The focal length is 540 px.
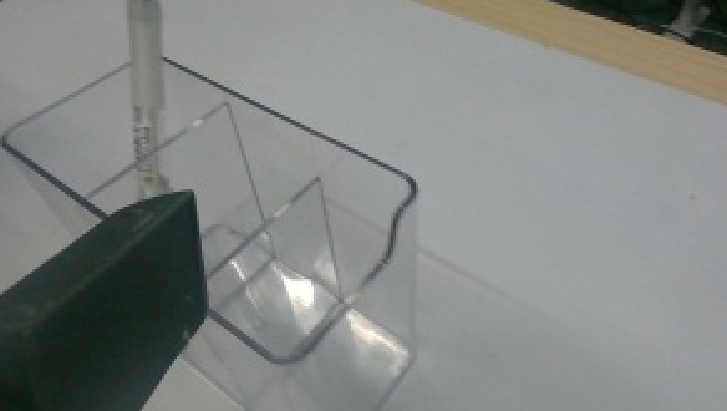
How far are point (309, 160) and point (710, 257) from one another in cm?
19.8

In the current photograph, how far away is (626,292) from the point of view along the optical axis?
9.37 inches

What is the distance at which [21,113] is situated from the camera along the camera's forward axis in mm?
362

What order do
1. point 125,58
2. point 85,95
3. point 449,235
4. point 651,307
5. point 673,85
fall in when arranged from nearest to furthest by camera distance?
point 85,95
point 651,307
point 449,235
point 673,85
point 125,58

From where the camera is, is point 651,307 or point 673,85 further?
point 673,85

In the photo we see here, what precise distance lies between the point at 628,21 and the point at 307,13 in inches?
52.93

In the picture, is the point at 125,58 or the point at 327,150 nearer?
the point at 327,150

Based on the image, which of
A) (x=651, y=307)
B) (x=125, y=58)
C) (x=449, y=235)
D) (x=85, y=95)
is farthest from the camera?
(x=125, y=58)

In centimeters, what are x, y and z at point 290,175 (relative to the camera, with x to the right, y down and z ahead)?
(-2.6, -1.1, 20.3)

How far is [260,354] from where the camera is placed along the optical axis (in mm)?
141

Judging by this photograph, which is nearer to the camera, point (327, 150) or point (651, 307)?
point (327, 150)

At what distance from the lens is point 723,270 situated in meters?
0.240

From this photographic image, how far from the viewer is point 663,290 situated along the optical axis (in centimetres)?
23.7

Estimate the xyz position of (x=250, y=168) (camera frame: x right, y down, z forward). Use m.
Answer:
(-0.043, -0.015, 0.214)

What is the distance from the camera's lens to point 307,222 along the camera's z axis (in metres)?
0.218

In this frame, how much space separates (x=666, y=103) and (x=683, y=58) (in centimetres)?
9.2

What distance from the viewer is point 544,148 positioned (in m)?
0.303

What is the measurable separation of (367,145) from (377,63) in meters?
0.082

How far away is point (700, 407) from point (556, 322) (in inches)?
2.45

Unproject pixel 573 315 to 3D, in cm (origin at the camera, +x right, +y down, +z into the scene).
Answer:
(9.3, 4.8, 23.4)

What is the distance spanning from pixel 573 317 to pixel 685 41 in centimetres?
144.4

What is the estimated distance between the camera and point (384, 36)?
393mm

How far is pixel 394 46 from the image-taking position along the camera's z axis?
0.383m
